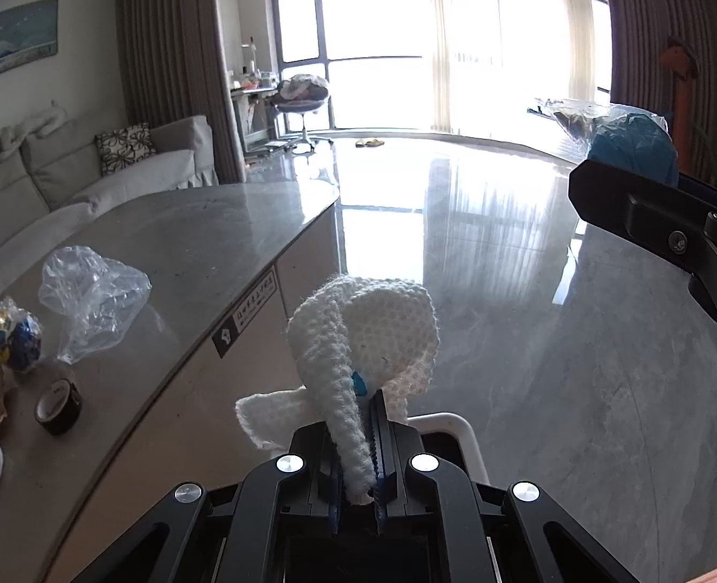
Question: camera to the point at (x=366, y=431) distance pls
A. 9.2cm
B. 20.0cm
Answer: A

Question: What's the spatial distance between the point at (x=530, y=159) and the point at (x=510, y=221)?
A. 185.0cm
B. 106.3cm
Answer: A

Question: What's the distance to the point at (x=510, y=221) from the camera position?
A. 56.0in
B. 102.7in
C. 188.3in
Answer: A

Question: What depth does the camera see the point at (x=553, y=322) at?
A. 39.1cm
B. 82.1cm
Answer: B

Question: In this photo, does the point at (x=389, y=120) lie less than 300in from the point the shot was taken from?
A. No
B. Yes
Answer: B

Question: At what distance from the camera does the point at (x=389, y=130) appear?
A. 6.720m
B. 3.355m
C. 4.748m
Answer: B

